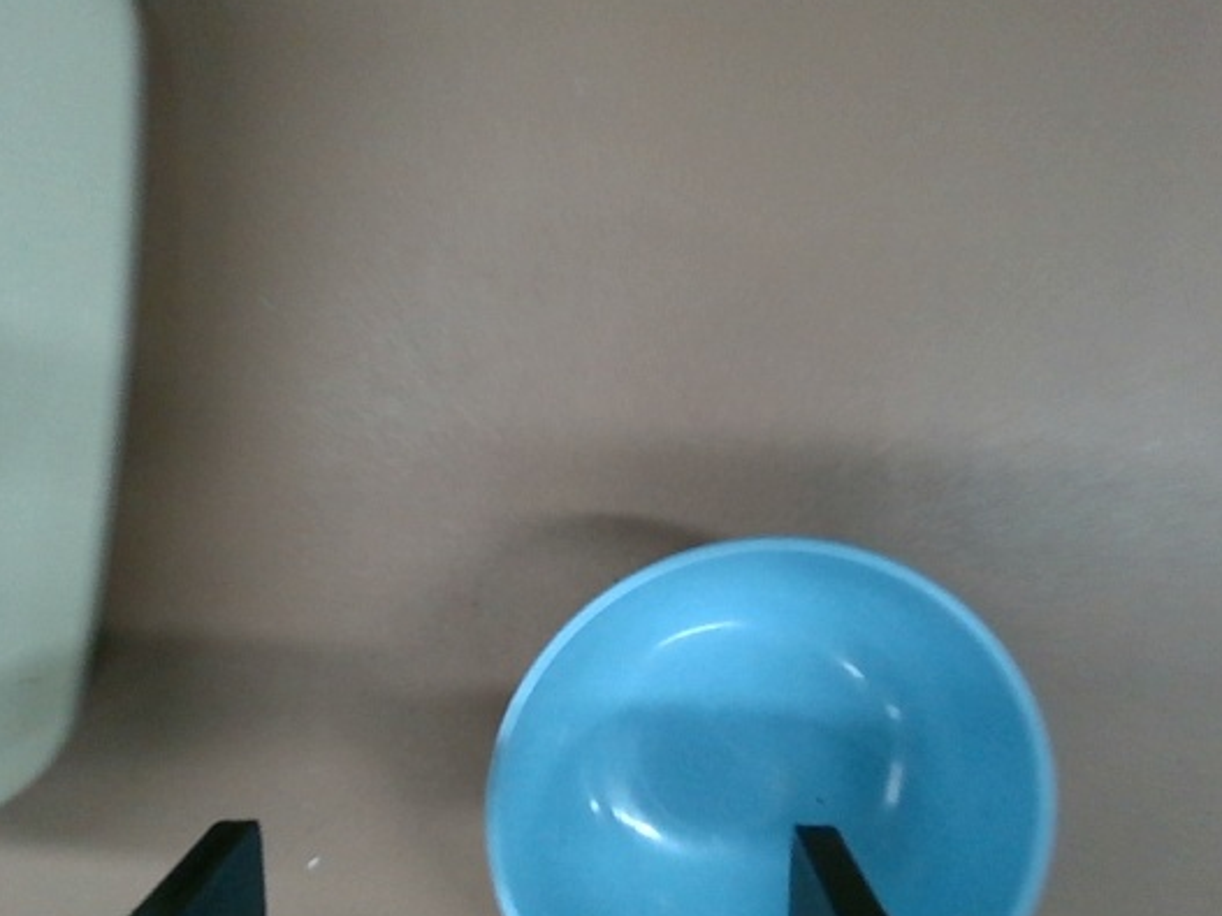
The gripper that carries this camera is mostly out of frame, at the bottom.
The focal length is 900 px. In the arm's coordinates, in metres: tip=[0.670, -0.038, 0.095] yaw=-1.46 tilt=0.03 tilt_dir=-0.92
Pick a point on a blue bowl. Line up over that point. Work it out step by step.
Blue bowl: at (770, 796)
Where the gripper would land: (535, 762)
Offset right in the image ≈ 0.067 m
Offset up in the image ≈ -0.021 m
Image right, in the arm's axes = (cos(yaw), sin(yaw)) = (cos(-1.46), sin(-1.46)) = (0.111, -0.994)
Image up, in the arm's axes = (-sin(yaw), cos(yaw)) = (0.994, 0.111)
Move = offset right * image right + offset up * image up = 0.067 * (0.111, -0.994) + (-0.021) * (0.994, 0.111) = (-0.013, -0.069) m
Target = tip + move = (0.670, -0.038) + (-0.013, -0.069) = (0.657, -0.107) m
Length of the move = sqrt((-0.013)^2 + (-0.069)^2) = 0.070 m
Lined up before the move (within 0.02 m)? 0.070 >= 0.02, so no
